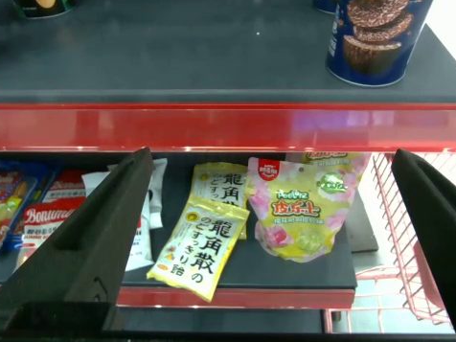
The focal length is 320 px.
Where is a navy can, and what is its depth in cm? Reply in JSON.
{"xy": [378, 22], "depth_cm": 21.0}
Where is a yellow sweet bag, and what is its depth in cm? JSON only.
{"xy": [195, 252], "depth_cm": 58.9}
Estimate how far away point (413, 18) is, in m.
0.21
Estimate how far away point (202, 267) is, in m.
0.57
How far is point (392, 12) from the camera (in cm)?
20.4
